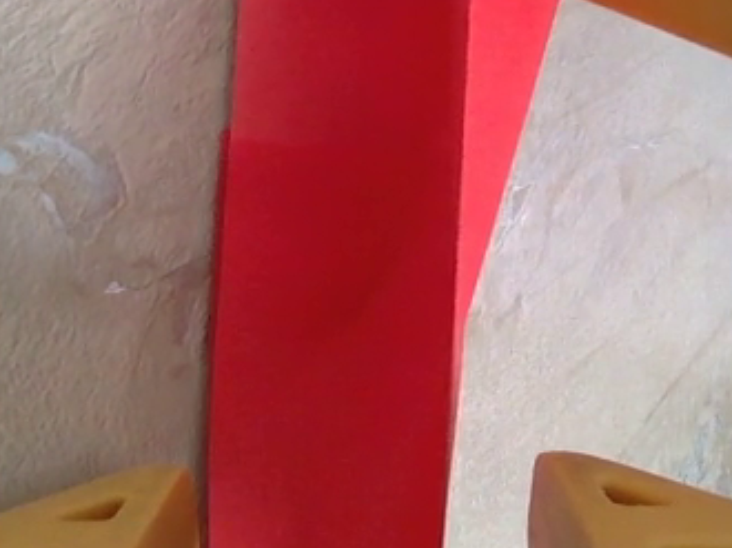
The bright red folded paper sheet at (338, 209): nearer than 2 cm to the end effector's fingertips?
No.
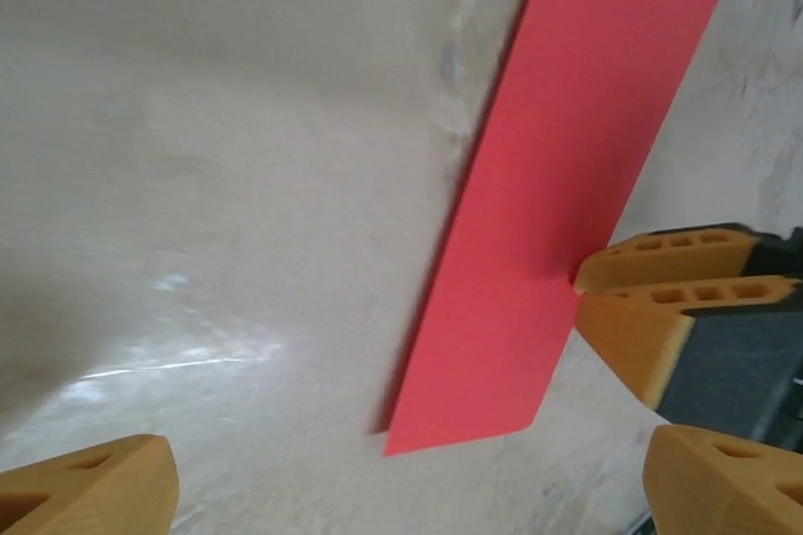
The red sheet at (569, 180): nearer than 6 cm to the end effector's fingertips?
No.
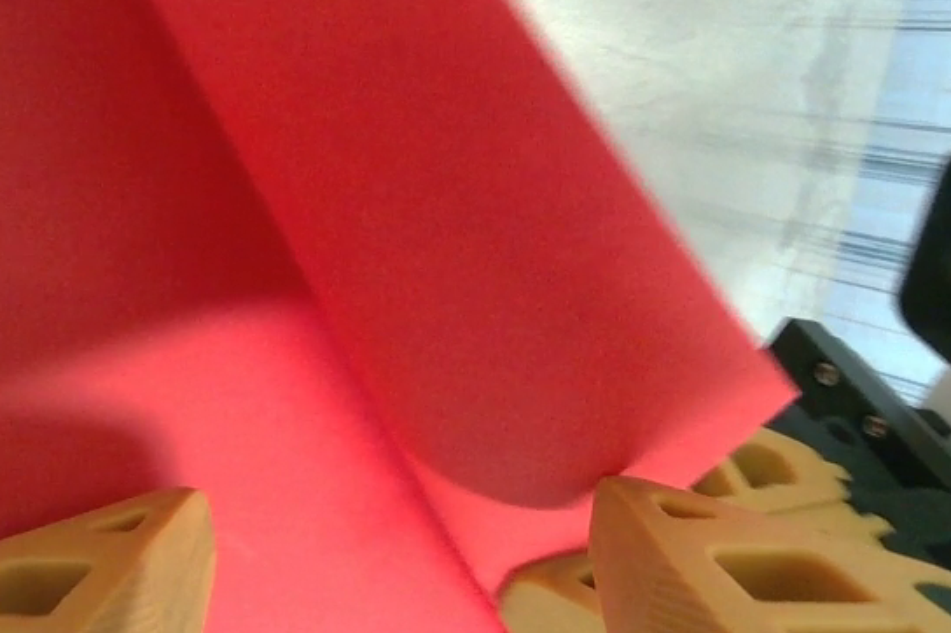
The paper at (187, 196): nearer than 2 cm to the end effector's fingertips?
No.
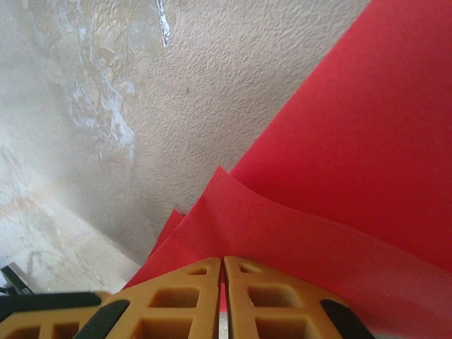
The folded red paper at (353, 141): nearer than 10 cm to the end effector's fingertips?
Yes.
